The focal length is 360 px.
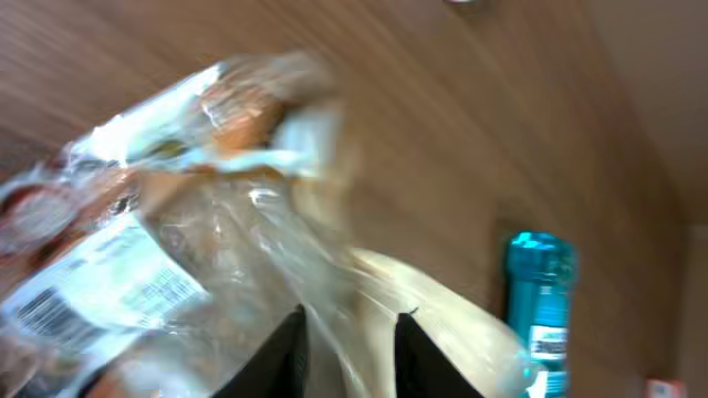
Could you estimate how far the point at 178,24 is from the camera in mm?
155

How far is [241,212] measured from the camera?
16.5 cm

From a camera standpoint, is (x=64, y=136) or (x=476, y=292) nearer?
(x=64, y=136)

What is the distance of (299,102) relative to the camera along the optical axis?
0.616 ft

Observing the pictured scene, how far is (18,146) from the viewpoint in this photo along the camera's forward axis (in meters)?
0.123

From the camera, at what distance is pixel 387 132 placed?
8.86 inches

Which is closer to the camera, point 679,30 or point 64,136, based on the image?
point 64,136

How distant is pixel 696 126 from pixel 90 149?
27.43 inches

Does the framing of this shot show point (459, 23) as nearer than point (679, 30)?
Yes

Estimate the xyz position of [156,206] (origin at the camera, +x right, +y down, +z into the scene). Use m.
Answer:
(-0.078, 0.003, 0.144)

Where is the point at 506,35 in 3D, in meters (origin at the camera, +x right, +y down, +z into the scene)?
(0.135, -0.141, 0.310)

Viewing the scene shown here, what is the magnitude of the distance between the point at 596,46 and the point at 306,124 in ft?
1.402

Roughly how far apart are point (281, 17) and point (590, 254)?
1.360 ft

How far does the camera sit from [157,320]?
141 mm

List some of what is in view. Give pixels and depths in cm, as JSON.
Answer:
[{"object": "white barcode label", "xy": [50, 310], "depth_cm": 12.2}]

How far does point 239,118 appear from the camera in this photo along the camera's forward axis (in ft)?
0.541

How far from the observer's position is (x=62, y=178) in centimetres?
12.8

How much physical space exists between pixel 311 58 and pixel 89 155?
4.52 inches
